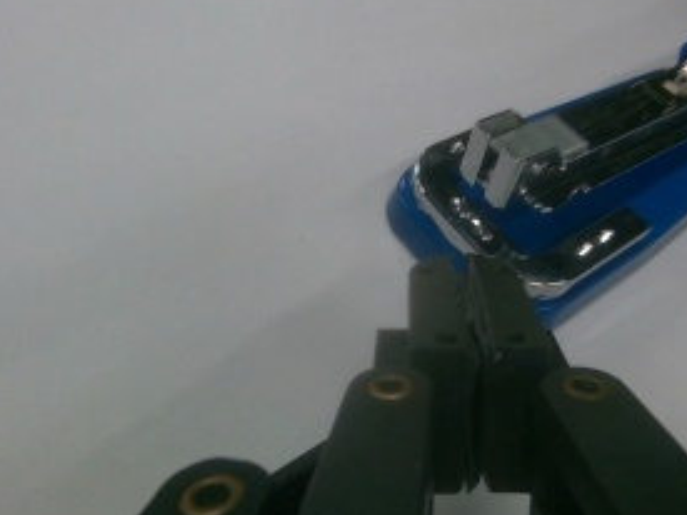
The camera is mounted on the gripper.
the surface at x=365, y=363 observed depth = 12 centimetres
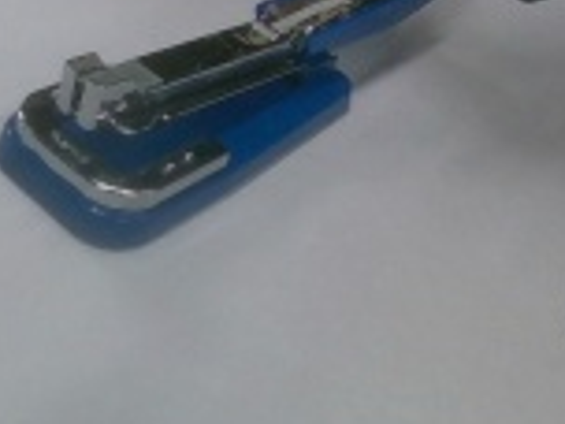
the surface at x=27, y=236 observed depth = 21 centimetres
